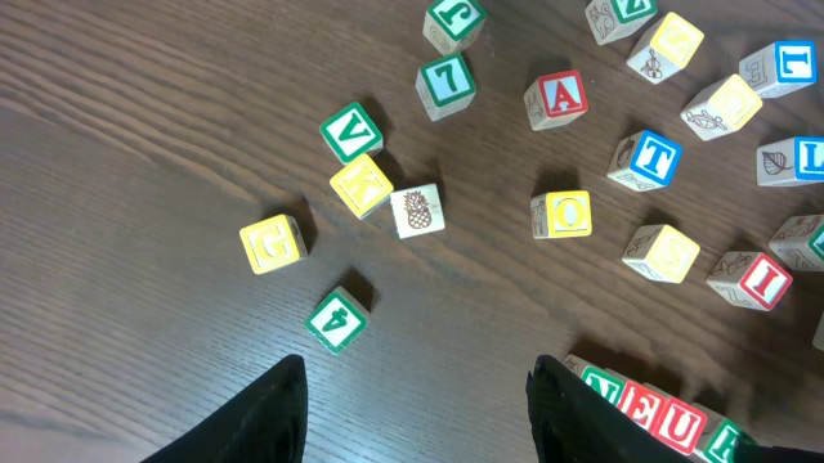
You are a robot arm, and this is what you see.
In a mirrored, selfie-style preview of this shot, which way from the block at pixel column 728, row 103 is the pineapple drawing at pixel column 419, row 216: left or right?
right
Setting something down next to the block at pixel column 728, row 103 but not between the pineapple drawing at pixel column 419, row 216 and the block at pixel column 728, row 103, which side of the block at pixel column 728, row 103 should it go, left or right?
right
If you slide a sheet of paper down over the printed photo from its top edge, which of the pineapple drawing at pixel column 419, row 216 or the block at pixel column 728, row 103 gets hidden first?
the block
In the horizontal range covered by the yellow cube at pixel column 362, row 185 and the red-edged cube at pixel column 556, row 95, is the yellow cube at pixel column 362, row 185 at the left or right end?
left
Between the red-edged cube at pixel column 556, row 95 and the yellow cube at pixel column 362, row 185, which has the smaller pixel column number, counting from the image's left edge: the yellow cube at pixel column 362, row 185 or the red-edged cube at pixel column 556, row 95?
the yellow cube
